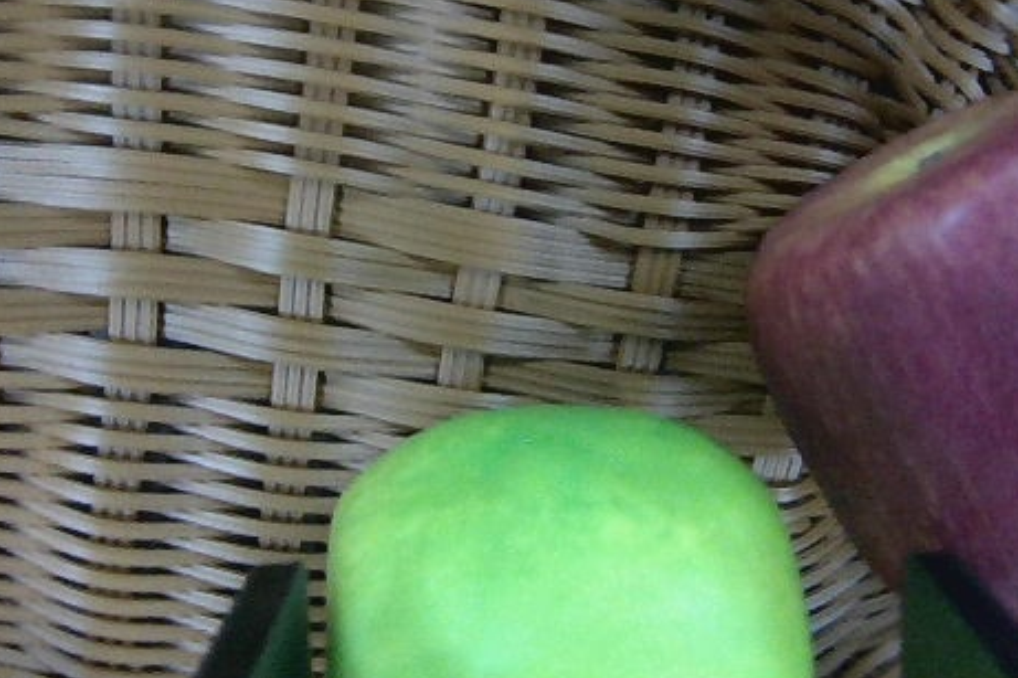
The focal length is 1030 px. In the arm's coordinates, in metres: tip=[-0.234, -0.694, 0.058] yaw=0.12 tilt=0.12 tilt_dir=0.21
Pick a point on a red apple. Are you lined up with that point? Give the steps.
Red apple: at (988, 314)
Going straight down, the gripper lands at: (599, 589)
Error right in the picture ≈ 0.052 m
Error up in the picture ≈ 0.045 m
Picture right, in the arm's axes = (cos(yaw), sin(yaw)) = (cos(0.12), sin(0.12)) = (0.993, 0.120)
Picture up, in the arm's axes = (-sin(yaw), cos(yaw)) = (-0.120, 0.993)
Move = error right * picture right + error up * picture up = 0.052 * (0.993, 0.120) + 0.045 * (-0.120, 0.993) = (0.046, 0.051) m
Target = tip + move = (-0.234, -0.694) + (0.046, 0.051) = (-0.188, -0.643) m
Distance to move = sqrt(0.046^2 + 0.051^2) = 0.069 m
Lined up (within 0.02 m)? 0.069 >= 0.02, so no
